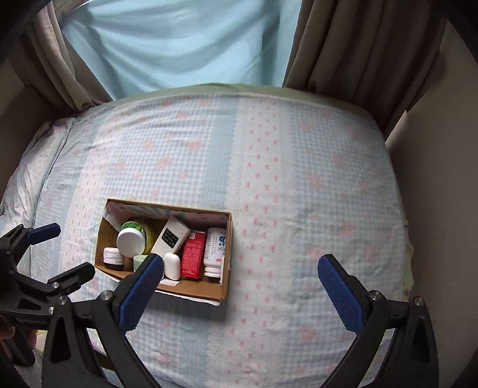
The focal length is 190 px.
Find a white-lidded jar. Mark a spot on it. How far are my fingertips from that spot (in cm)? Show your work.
Where the fingertips would meet: pixel (241, 249), depth ≈ 12.9 cm
White-lidded jar: pixel (214, 251), depth ≈ 36.0 cm
Forward = object depth - fingertip depth = 36.0 - 12.9 = 23.1 cm
Right of the fingertips ≈ -5.2 cm
Down from the fingertips ≈ 6.8 cm
Distance = sqrt(forward^2 + right^2 + down^2) = sqrt(23.1^2 + (-5.2)^2 + 6.8^2) = 24.6 cm
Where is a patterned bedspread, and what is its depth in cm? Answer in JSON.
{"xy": [302, 175], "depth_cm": 45.8}
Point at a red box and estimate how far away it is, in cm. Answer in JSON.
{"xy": [193, 253], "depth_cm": 36.6}
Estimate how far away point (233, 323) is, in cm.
33.4
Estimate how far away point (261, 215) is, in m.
0.425
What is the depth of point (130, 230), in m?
0.346
